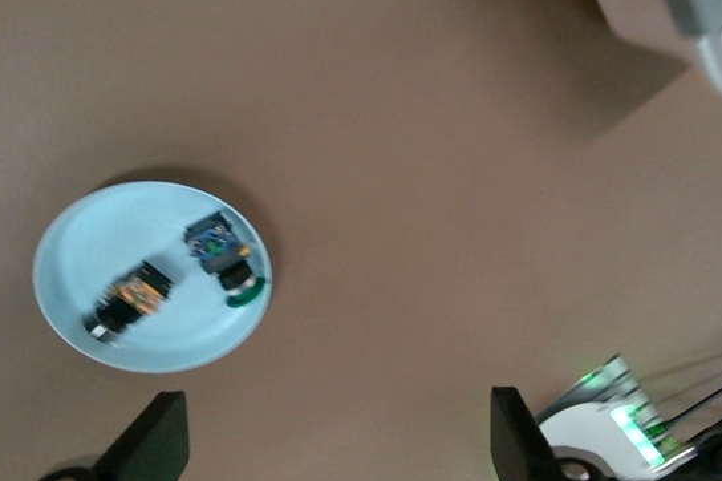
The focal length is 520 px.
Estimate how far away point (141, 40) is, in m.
0.375
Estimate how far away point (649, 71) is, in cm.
48.6
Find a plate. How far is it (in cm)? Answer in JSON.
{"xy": [124, 225], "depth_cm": 42.3}
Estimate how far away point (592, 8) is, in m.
0.449
